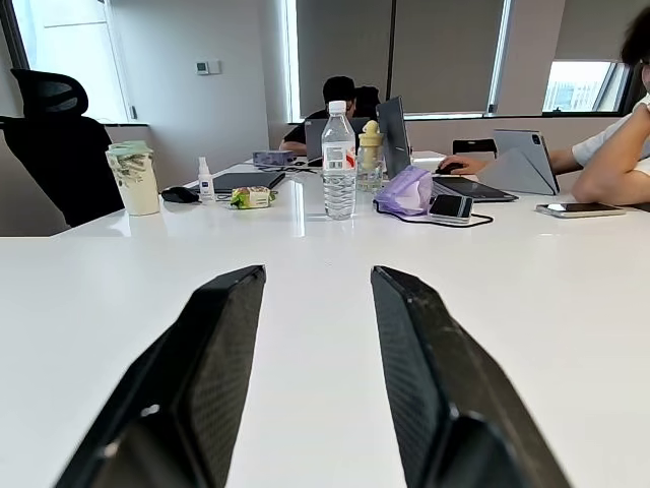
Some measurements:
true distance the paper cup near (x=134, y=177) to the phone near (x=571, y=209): 87 cm
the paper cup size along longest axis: 15 cm
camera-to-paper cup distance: 62 cm
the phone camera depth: 61 cm
